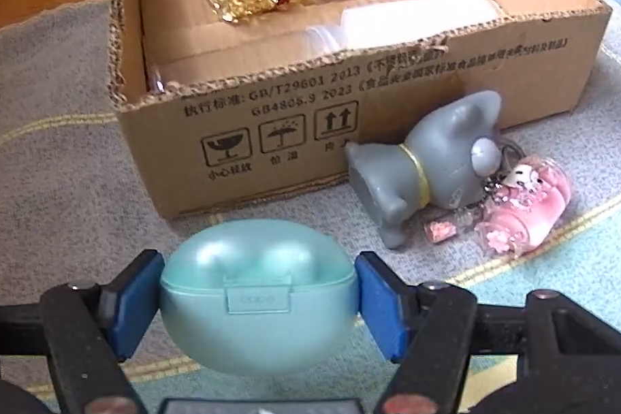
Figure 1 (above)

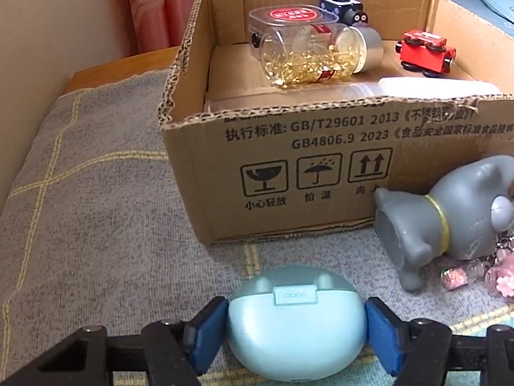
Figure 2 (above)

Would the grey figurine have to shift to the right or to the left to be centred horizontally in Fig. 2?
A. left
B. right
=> A
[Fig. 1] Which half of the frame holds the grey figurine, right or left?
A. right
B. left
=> A
